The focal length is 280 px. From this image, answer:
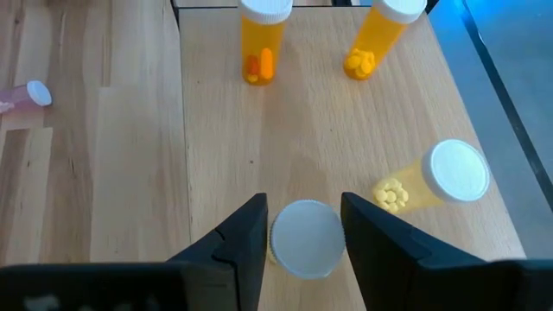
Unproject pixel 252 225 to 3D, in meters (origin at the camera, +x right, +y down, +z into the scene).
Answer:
(-0.008, 0.019, 0.077)

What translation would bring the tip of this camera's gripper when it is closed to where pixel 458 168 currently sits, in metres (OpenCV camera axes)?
(0.062, -0.013, 0.005)

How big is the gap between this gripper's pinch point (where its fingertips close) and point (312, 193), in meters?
0.057

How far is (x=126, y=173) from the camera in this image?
0.973 feet

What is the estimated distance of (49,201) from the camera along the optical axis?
27.6cm

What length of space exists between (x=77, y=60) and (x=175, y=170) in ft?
0.605

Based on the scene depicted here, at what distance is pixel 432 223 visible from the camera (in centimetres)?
16.9

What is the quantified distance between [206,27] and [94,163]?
203 millimetres

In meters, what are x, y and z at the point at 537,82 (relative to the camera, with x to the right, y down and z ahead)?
(1.460, -0.420, 1.586)

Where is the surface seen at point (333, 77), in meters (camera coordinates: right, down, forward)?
(0.036, -0.055, 0.196)

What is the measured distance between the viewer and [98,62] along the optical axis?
33.4cm

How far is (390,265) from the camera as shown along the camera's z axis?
2.68 inches

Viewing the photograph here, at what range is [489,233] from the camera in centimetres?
17.2

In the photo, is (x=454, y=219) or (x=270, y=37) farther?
(x=454, y=219)

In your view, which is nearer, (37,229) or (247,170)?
(247,170)

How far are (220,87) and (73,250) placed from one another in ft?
0.745

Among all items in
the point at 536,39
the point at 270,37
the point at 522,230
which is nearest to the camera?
the point at 270,37

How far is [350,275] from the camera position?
0.153m

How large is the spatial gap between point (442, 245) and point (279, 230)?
0.152ft

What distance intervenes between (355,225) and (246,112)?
0.111m

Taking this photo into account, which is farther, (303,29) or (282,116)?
(303,29)

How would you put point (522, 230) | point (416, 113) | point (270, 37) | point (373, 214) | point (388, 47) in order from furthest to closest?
point (522, 230) → point (416, 113) → point (388, 47) → point (270, 37) → point (373, 214)

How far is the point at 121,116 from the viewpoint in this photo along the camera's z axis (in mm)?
317

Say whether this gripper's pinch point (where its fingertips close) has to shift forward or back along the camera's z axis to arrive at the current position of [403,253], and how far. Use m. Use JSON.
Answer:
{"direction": "back", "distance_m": 0.047}

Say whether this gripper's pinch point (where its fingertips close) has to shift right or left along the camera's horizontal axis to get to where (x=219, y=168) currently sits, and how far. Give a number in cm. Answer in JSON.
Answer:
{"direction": "left", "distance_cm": 4.7}

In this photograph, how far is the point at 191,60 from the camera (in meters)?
0.183

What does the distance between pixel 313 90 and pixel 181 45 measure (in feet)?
0.306
